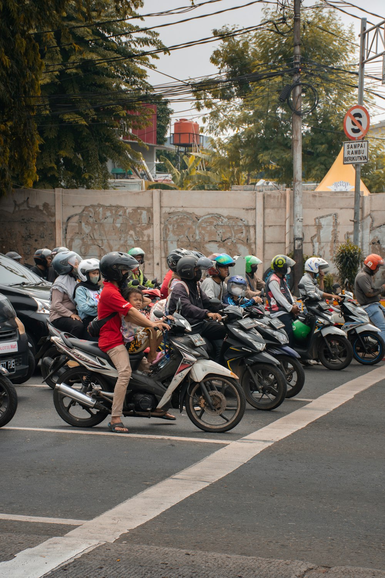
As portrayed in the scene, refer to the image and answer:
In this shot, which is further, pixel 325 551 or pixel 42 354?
pixel 42 354

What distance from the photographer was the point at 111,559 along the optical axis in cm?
394

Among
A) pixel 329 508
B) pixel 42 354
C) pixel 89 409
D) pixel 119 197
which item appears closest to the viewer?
pixel 329 508

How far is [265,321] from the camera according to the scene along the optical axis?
8.66m

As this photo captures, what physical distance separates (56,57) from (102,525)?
18353 millimetres

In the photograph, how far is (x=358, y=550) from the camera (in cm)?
408

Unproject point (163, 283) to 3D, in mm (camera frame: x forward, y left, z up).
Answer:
(10383, 428, 78)

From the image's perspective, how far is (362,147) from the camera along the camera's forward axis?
15531mm

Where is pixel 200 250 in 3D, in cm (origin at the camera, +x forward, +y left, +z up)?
(1983, -24, 109)

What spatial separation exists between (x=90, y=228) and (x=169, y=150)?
4734 centimetres

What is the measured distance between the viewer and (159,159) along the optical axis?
52.8 m

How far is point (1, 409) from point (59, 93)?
16332 mm

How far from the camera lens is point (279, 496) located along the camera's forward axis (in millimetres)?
5043

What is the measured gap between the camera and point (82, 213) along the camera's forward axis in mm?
20094

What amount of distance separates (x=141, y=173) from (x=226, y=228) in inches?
1144

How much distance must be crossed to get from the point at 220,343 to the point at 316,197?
11643 millimetres

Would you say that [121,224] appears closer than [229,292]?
No

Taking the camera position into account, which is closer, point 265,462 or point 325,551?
point 325,551

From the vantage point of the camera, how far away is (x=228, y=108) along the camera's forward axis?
35594mm

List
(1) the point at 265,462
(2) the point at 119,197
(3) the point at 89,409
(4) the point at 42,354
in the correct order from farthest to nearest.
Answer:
(2) the point at 119,197 > (4) the point at 42,354 > (3) the point at 89,409 > (1) the point at 265,462

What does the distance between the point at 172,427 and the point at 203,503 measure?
253 centimetres

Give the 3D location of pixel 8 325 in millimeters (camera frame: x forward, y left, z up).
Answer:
(8312, 2195, -430)

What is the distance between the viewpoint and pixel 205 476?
5.53m
